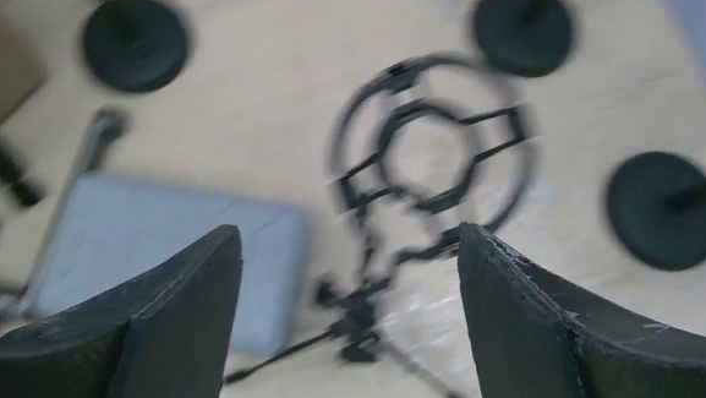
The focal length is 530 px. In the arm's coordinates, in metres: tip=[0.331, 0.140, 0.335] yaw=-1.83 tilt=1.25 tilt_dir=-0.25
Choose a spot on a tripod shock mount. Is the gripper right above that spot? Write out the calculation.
Tripod shock mount: pixel (430, 200)
Going straight down, the gripper lands at: (353, 360)
Gap right in the picture ≈ 0.038 m
Gap up in the picture ≈ 0.056 m
Picture right, in the arm's axes = (cos(yaw), sin(yaw)) = (cos(-1.83), sin(-1.83)) = (-0.256, -0.967)
Picture up, in the arm's axes = (-sin(yaw), cos(yaw)) = (0.967, -0.256)
Move = gap right × picture right + gap up × picture up = 0.038 × (-0.256, -0.967) + 0.056 × (0.967, -0.256) = (0.044, -0.051) m
New position = tip + move = (0.331, 0.140) + (0.044, -0.051) = (0.375, 0.089) m
Length of the move = √(0.044² + (-0.051)²) = 0.067 m
Lined up (within 0.02 m)? 0.067 ≥ 0.02, so no
